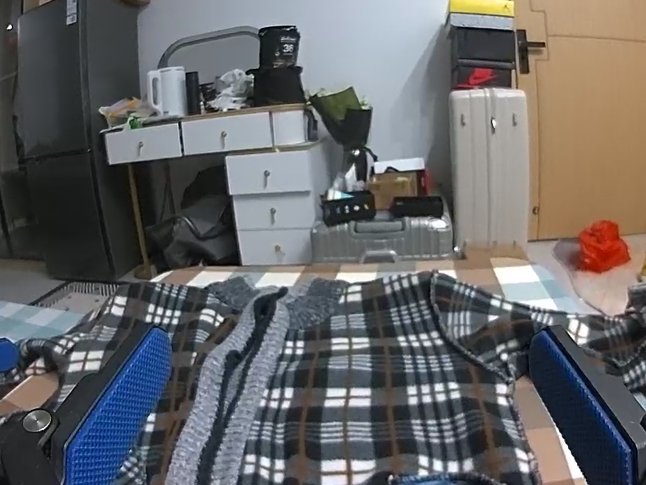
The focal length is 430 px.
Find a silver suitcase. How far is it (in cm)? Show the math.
Pixel: (380, 239)
Endpoints: (312, 244), (452, 234)
Apparent size = sqrt((452 - 312)^2 + (244 - 234)^2) = 140 px
True size: about 44.3 cm
Depth = focal length * true size / apparent size = 430 * 44.3 / 140 = 136.1 cm
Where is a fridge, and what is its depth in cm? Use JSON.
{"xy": [79, 44], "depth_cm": 147.1}
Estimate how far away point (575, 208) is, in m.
1.874
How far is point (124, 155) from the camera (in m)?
1.568
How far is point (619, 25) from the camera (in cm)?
165.2
